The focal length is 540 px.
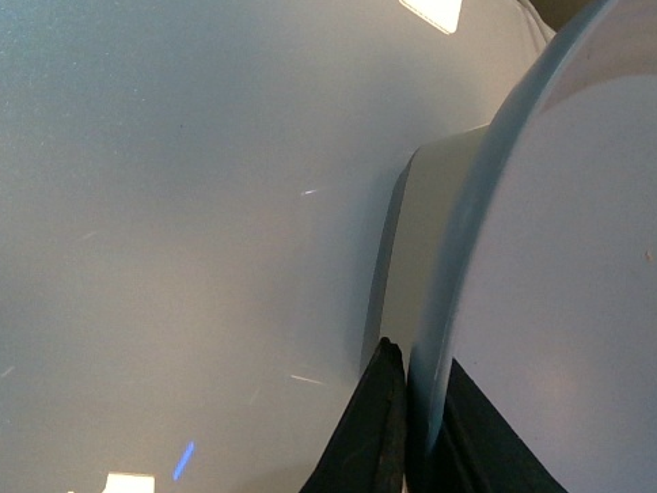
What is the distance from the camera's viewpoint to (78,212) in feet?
1.19

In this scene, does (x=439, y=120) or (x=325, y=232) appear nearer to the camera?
(x=325, y=232)

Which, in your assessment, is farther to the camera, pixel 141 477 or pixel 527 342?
pixel 141 477

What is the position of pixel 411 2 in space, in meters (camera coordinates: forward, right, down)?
(0.545, 0.085, -0.249)

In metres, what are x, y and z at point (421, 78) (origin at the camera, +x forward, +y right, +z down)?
(0.539, 0.094, -0.169)

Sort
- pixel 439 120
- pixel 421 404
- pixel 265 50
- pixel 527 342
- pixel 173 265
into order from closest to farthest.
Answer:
pixel 421 404
pixel 527 342
pixel 173 265
pixel 265 50
pixel 439 120

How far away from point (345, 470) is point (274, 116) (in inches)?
15.93

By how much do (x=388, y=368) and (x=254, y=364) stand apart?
1.129 ft

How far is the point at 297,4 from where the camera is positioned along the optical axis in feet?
1.55

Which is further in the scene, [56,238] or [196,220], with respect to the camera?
[196,220]

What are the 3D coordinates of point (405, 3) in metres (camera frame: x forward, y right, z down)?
(0.540, 0.078, -0.246)

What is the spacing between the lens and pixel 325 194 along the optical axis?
1.520 ft

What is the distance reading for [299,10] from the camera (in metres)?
0.47

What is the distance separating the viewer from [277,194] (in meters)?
0.44

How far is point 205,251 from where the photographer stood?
40.5 centimetres

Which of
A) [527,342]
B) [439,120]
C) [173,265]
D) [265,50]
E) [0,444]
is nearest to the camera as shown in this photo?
[527,342]

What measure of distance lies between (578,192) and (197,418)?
0.33 metres

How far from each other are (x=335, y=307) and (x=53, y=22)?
11.42 inches

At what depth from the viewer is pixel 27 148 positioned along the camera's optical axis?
351mm

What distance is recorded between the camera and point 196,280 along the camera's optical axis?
400 mm

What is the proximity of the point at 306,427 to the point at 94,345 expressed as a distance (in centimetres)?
17.3

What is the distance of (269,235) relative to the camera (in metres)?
0.43

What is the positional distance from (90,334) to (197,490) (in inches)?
5.23
